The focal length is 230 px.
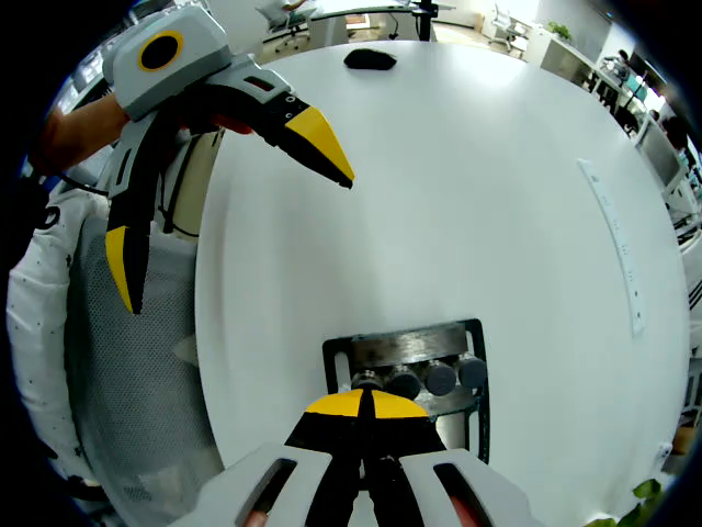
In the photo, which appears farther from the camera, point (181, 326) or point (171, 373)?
point (181, 326)

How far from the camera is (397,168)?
230mm

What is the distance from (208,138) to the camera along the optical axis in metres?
1.252

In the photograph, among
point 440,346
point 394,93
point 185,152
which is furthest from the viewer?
point 185,152

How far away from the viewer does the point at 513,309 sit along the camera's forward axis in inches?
7.36

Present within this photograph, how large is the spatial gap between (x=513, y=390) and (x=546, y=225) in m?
0.186

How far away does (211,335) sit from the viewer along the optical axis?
8.08 inches

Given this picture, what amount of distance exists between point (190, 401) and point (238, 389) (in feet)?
0.279

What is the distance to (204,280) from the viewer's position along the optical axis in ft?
0.722

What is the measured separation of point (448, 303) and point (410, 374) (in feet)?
0.303

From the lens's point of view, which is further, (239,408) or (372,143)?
(372,143)

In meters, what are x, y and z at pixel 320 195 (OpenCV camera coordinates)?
(-0.042, -0.089, 0.229)

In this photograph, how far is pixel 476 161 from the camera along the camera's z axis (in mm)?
227

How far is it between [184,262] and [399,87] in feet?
1.311

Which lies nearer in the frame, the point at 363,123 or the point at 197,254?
the point at 197,254

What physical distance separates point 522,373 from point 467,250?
0.437 feet

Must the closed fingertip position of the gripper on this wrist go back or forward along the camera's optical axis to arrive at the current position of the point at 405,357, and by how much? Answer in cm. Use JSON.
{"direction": "forward", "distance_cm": 2.0}

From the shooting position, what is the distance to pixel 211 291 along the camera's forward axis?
21.6cm

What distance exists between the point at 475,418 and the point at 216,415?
10.24 inches

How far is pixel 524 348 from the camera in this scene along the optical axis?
177 millimetres

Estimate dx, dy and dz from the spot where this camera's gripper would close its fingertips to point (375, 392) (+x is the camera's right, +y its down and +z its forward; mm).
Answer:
(3, -7, -20)

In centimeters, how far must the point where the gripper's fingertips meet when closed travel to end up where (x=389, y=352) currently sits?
3.0

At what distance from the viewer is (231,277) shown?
0.217 m

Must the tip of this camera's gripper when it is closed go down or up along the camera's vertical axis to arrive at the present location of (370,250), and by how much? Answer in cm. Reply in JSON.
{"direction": "up", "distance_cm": 8.9}

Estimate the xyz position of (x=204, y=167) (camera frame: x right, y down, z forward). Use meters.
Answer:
(-1.064, -0.772, 1.183)

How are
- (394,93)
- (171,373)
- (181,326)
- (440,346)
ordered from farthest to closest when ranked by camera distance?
(394,93) > (181,326) > (171,373) > (440,346)

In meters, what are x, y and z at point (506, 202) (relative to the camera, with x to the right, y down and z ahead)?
(0.161, -0.087, 0.212)
